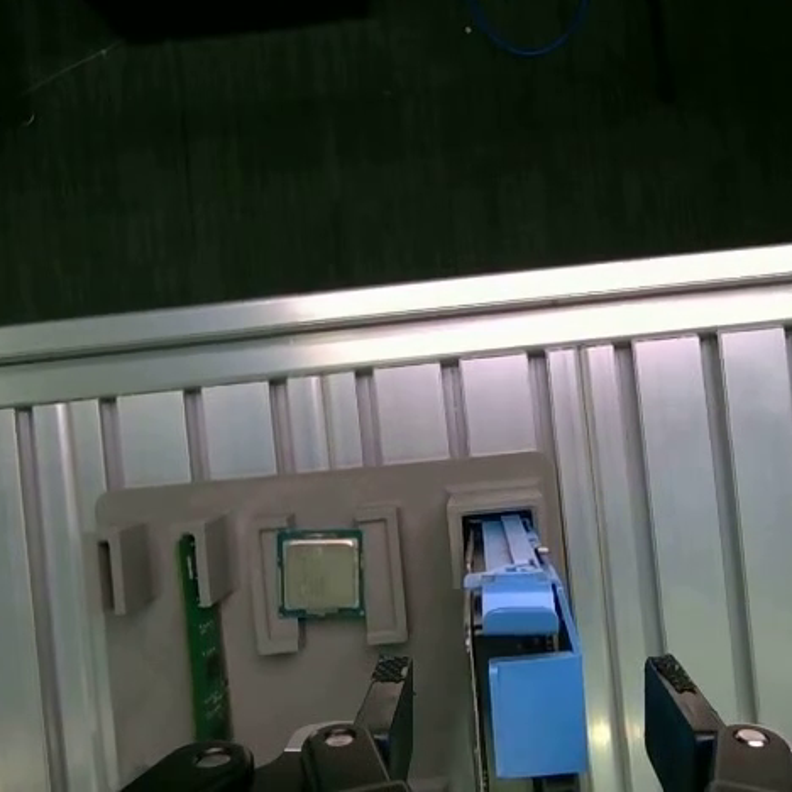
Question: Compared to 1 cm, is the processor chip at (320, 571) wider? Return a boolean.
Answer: True

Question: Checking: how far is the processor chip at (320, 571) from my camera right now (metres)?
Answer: Approximately 0.283 m.

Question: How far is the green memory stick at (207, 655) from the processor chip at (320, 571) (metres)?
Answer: Approximately 0.059 m.

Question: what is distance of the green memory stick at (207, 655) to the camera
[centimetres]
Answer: Approximately 28.0 cm.

